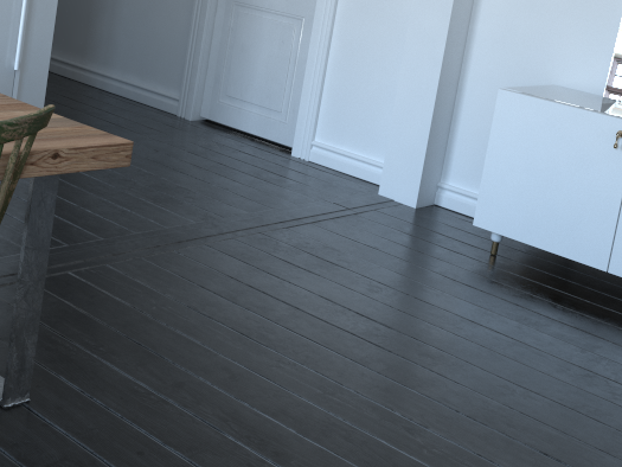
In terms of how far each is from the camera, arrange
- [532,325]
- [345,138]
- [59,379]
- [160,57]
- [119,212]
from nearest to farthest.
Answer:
[59,379] → [532,325] → [119,212] → [345,138] → [160,57]

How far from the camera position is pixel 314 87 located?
5.76 metres

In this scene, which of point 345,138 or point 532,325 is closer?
point 532,325

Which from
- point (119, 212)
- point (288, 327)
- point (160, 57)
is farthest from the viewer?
point (160, 57)

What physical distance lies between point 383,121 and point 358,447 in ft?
9.66

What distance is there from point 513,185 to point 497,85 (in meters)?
0.78

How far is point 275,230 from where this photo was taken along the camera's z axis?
178 inches

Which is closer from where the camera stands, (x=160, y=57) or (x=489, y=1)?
(x=489, y=1)

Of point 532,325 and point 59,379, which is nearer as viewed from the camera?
point 59,379

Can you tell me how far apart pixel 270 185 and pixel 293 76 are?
0.98 m

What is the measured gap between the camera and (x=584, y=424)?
10.7ft

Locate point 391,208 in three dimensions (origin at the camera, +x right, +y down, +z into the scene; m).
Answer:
(0.39, -0.13, 5.21)

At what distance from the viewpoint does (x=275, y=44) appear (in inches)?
236

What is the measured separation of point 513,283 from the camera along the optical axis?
4.41 m

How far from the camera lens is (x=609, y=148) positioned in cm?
429

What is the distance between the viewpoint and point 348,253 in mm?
4411

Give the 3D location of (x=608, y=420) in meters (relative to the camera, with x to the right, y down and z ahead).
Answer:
(0.87, 0.53, 3.32)

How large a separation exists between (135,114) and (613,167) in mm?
3027

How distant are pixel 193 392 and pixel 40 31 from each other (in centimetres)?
259

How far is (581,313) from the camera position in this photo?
13.8 feet

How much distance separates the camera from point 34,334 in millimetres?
2675

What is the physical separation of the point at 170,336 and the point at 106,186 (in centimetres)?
157

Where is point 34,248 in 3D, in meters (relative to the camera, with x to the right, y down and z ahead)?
(-0.68, 0.04, 2.58)
